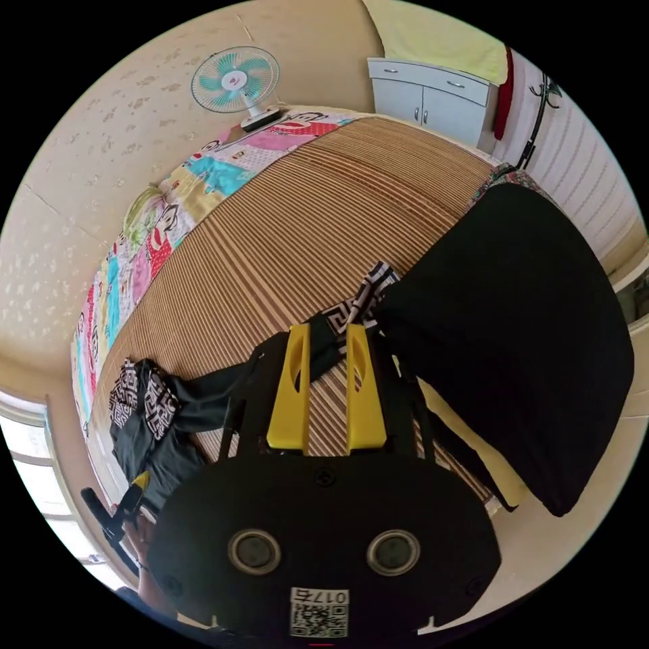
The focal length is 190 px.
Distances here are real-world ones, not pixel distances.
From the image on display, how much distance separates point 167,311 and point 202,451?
331 mm

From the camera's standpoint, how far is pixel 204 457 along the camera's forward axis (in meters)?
0.270

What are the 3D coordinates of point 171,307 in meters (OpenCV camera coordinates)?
(-0.368, -0.055, 0.367)

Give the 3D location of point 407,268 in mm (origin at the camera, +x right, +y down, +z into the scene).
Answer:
(130, -96, 269)

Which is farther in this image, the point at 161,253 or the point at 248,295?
the point at 161,253

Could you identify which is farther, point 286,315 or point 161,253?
point 161,253

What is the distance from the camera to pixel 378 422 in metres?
0.065

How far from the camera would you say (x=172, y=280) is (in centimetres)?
38.9

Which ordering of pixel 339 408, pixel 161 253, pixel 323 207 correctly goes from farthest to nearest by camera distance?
1. pixel 161 253
2. pixel 323 207
3. pixel 339 408

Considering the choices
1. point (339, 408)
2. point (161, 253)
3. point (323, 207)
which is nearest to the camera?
point (339, 408)

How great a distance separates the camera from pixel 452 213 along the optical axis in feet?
0.884

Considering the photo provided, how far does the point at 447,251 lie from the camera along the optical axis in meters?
0.156

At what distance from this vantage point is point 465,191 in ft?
0.895

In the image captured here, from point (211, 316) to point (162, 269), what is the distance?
1.013 feet

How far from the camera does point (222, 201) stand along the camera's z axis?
0.416 metres

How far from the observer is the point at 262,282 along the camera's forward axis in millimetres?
318

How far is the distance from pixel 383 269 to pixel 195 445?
463 millimetres

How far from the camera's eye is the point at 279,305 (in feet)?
0.990

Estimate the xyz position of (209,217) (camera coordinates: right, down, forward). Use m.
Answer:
(-0.318, -0.311, 0.412)

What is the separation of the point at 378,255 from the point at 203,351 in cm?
35.5

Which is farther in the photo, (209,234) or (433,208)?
(209,234)

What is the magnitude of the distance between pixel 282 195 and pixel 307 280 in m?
0.244

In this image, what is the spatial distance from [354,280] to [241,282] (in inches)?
8.18
